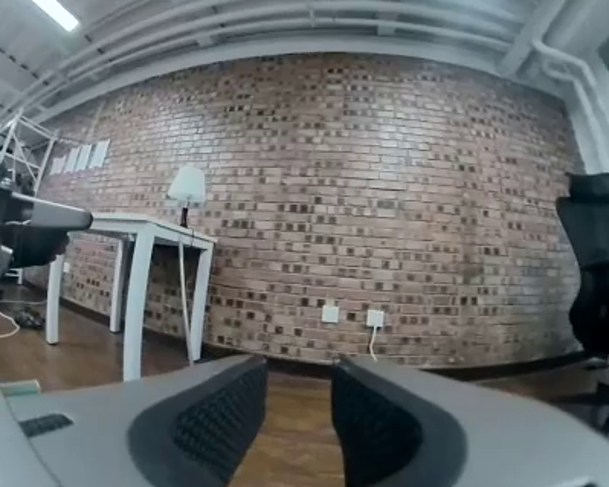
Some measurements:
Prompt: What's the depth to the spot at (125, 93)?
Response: 1.7 m

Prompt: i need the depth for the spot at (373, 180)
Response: 1.3 m

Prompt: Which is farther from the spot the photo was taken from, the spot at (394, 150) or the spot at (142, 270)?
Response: the spot at (394, 150)

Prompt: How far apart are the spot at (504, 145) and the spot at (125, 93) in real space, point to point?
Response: 3.4 m

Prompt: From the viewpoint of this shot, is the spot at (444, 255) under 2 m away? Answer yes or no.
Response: yes

